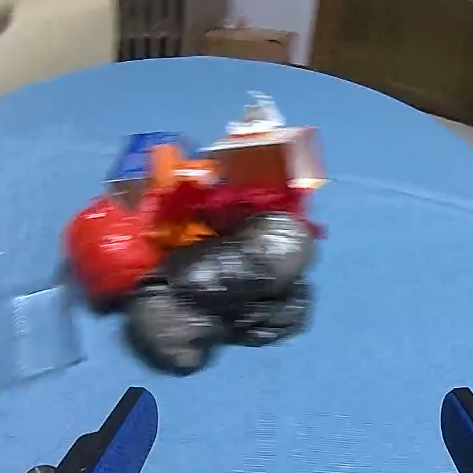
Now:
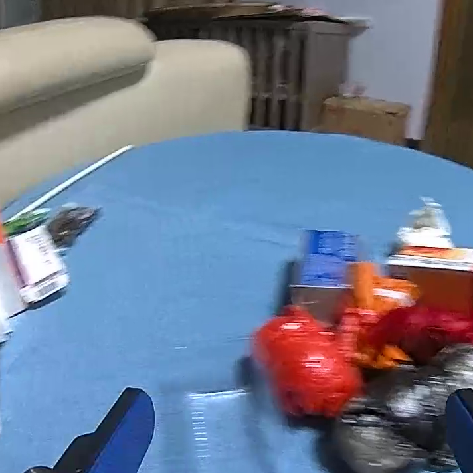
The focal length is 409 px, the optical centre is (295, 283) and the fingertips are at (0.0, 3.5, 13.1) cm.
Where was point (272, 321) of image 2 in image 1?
[81, 213]
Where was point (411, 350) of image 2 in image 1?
[221, 227]
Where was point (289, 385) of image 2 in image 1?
[87, 268]
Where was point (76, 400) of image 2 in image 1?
out of view
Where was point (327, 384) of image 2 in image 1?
[121, 261]
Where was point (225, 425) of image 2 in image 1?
[43, 320]
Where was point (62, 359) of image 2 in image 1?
out of view
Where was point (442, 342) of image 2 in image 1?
[248, 214]
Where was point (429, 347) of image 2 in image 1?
[235, 221]
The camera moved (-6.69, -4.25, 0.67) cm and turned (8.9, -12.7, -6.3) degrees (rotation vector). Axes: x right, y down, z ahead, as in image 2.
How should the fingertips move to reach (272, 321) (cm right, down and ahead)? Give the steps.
Same point in image 1: (81, 213)
Lens distortion: too large to triangulate
Depth ~ 26.0 cm
Right of the camera = (x - centre x) * depth / focal length = (272 - 295) * 26.0 / 409 = -1.5 cm
Down from the camera = (y - centre y) * depth / focal length = (321 - 283) * 26.0 / 409 = 2.4 cm
From the fingertips = (right, down, depth) - fingertips = (-1.5, 2.4, 26.0) - (0.0, 3.5, 13.1) = (-1.5, -1.1, 12.9) cm
If I closed now, would that point be between the fingertips? no
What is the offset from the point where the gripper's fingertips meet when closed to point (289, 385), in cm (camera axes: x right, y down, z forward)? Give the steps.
Same point in image 1: (87, 268)
Lens distortion: too large to triangulate
Depth ~ 23.2 cm
Right of the camera = (x - centre x) * depth / focal length = (289 - 295) * 23.2 / 409 = -0.3 cm
Down from the camera = (y - centre y) * depth / focal length = (385 - 283) * 23.2 / 409 = 5.8 cm
From the fingertips = (right, down, depth) - fingertips = (-0.3, 5.8, 23.2) - (0.0, 3.5, 13.1) = (-0.3, 2.3, 10.1) cm
If I closed now, would that point be between the fingertips? no
